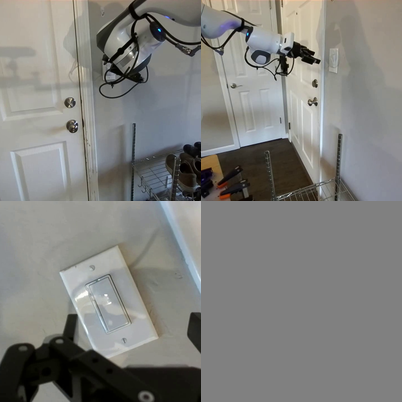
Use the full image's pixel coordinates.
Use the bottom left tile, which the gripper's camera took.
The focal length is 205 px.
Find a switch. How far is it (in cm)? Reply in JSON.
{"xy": [109, 304], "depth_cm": 24.5}
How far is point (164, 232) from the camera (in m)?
0.24
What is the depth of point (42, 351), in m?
0.11
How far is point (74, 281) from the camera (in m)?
0.25
